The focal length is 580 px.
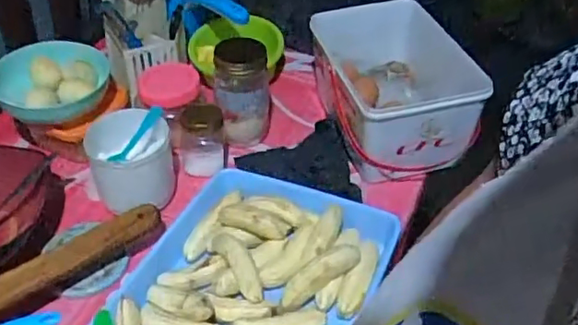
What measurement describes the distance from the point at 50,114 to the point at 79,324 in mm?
257

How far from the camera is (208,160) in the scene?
2.523ft

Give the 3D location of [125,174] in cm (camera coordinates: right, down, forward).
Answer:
(-20.0, 1.4, 70.3)

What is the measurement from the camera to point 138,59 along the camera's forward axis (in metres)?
0.797

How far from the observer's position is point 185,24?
89.0 cm

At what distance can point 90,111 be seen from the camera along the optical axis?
2.377 feet

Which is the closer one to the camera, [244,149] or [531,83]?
[531,83]

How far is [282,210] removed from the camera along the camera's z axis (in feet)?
2.180

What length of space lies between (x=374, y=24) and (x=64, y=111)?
1.436 feet

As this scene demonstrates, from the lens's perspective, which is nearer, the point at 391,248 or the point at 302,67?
the point at 391,248

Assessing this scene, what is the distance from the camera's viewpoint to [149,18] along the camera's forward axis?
2.797 ft

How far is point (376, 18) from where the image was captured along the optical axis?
81.5cm

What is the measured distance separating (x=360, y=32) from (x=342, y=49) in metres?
0.036

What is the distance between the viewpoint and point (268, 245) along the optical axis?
0.655 metres

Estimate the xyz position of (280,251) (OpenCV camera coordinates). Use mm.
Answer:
(-9, 99, 651)

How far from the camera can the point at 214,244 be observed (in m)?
0.651

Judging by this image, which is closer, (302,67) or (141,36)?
(141,36)

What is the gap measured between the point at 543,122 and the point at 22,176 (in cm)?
61.4

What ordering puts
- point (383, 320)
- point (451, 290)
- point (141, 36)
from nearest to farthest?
1. point (451, 290)
2. point (383, 320)
3. point (141, 36)

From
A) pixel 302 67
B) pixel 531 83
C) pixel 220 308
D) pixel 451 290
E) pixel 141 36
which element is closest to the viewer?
pixel 451 290

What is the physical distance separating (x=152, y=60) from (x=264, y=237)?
343 mm

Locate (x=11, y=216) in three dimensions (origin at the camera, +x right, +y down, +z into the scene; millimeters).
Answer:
(-331, 64, 684)

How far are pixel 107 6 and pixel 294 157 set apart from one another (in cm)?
32.4
